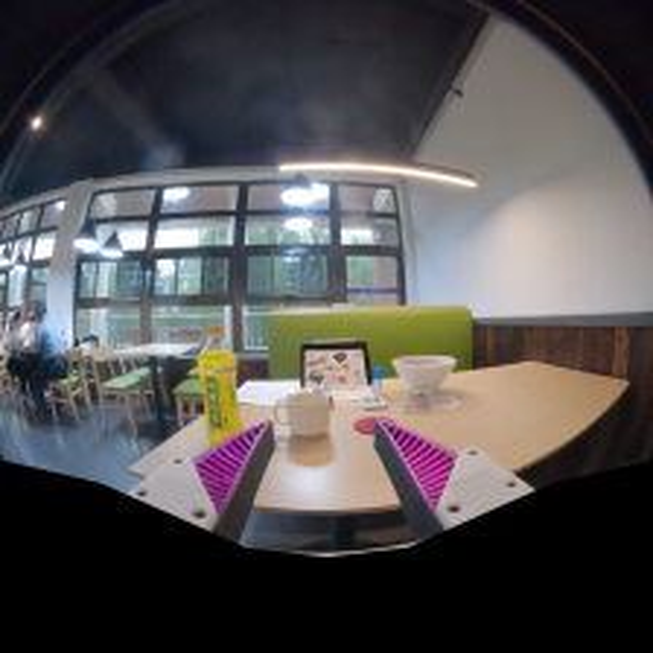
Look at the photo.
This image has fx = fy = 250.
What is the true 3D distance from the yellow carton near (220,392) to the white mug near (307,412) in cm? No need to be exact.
The straight-line distance between the yellow carton near (220,392) and the white mug near (307,412) is 16 cm.
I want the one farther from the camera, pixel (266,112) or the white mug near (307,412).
Comparing the white mug near (307,412) and pixel (266,112), the more distant object is pixel (266,112).
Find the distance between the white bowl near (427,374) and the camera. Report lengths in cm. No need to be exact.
The camera is separated from the white bowl near (427,374) by 66 cm.
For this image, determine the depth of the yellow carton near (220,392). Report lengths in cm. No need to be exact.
The yellow carton near (220,392) appears at a camera distance of 39 cm.
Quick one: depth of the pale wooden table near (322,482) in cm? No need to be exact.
The pale wooden table near (322,482) has a depth from the camera of 31 cm.
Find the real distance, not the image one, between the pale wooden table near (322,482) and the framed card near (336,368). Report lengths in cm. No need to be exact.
Taking depth into account, the pale wooden table near (322,482) and the framed card near (336,368) are 61 cm apart.
